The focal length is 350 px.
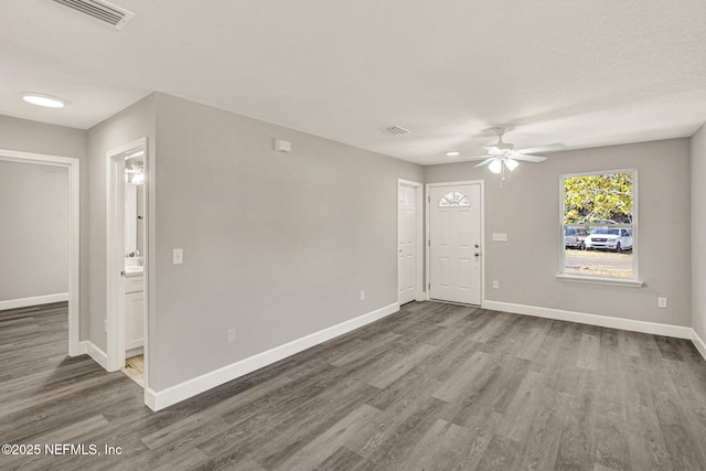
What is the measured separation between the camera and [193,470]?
206 cm

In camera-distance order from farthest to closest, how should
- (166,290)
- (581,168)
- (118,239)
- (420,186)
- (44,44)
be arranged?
(420,186)
(581,168)
(118,239)
(166,290)
(44,44)

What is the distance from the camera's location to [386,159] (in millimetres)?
5402

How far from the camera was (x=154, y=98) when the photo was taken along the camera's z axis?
108 inches

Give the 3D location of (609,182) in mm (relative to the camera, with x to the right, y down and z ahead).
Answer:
(3539, -731, 4773)

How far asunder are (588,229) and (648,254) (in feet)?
2.37

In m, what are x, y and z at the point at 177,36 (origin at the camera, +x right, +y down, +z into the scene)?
(-1.00, -1.12, 1.96)

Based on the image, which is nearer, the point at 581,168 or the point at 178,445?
the point at 178,445

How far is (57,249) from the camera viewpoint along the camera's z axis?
20.5 ft

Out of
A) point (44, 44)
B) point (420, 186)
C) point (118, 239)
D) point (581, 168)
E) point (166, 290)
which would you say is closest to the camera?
point (44, 44)

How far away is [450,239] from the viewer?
6.17m

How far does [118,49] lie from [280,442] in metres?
2.70

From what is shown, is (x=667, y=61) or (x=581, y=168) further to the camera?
(x=581, y=168)

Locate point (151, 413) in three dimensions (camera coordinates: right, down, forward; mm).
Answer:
(-1568, 1384, 2695)

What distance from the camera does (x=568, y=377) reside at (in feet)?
10.8

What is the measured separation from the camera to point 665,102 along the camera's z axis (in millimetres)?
2988

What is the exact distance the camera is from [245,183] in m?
3.37

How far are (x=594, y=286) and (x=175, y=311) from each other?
5.29m

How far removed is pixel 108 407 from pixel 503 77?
3985mm

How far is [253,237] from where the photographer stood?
11.4 ft

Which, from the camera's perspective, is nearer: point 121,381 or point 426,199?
point 121,381

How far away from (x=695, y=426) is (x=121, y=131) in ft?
17.1

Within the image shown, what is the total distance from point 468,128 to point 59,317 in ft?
21.2
